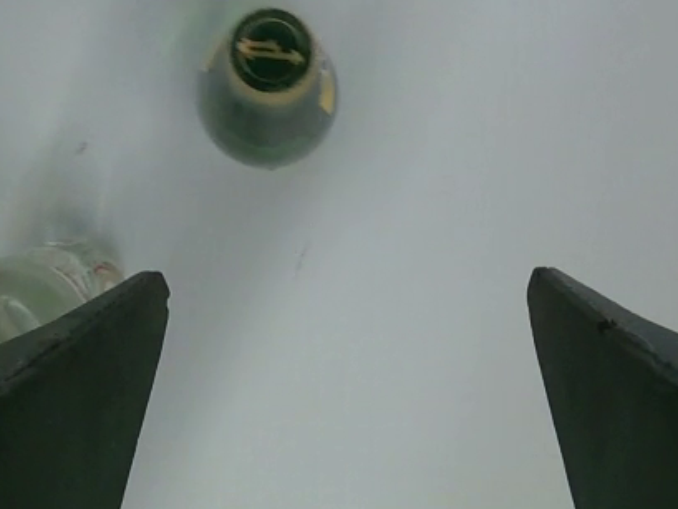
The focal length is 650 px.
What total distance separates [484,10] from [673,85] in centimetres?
13.1

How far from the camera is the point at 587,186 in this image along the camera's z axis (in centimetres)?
39.4

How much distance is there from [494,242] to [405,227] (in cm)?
5.7

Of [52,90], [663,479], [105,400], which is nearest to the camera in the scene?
[663,479]

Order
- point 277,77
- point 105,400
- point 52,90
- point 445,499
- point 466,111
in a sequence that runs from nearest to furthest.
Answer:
1. point 105,400
2. point 277,77
3. point 52,90
4. point 466,111
5. point 445,499

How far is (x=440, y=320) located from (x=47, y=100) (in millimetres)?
257

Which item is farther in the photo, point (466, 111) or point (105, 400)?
point (466, 111)

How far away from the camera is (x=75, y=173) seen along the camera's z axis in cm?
35.7

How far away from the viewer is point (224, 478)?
0.39 m

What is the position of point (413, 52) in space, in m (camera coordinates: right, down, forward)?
(0.044, -0.118, 0.370)

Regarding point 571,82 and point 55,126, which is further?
point 571,82

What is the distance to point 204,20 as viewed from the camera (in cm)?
35.3

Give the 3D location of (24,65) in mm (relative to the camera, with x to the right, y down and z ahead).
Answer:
(-171, -102, 346)

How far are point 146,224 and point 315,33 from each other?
0.473 ft

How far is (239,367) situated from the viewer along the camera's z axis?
383mm

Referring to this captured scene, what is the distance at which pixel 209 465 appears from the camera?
1.278ft

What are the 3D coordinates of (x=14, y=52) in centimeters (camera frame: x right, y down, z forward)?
(-17.5, -10.9, 34.4)

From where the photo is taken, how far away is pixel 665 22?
386 mm

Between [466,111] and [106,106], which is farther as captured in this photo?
[466,111]

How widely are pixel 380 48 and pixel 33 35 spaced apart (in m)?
0.19

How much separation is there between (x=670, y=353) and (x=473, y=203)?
0.980 feet

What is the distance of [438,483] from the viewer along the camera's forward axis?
0.41 metres

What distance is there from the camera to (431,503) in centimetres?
41.0
